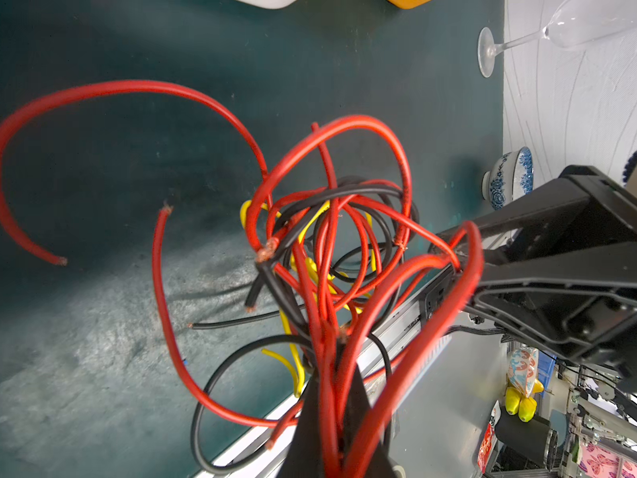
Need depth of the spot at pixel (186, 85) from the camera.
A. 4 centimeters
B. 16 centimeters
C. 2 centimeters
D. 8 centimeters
B
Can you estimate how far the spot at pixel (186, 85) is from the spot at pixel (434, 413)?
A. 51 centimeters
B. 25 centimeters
A
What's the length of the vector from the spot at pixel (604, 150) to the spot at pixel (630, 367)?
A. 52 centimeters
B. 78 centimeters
A
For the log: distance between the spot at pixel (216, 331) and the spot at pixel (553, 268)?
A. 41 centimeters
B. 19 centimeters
B
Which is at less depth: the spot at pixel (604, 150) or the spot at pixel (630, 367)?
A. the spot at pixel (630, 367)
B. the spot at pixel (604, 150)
A
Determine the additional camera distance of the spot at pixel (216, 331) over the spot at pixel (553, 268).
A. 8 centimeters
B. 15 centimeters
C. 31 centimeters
A
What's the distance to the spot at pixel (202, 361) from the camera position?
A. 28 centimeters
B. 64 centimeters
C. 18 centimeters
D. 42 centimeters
C
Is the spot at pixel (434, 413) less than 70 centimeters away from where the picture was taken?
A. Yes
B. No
A
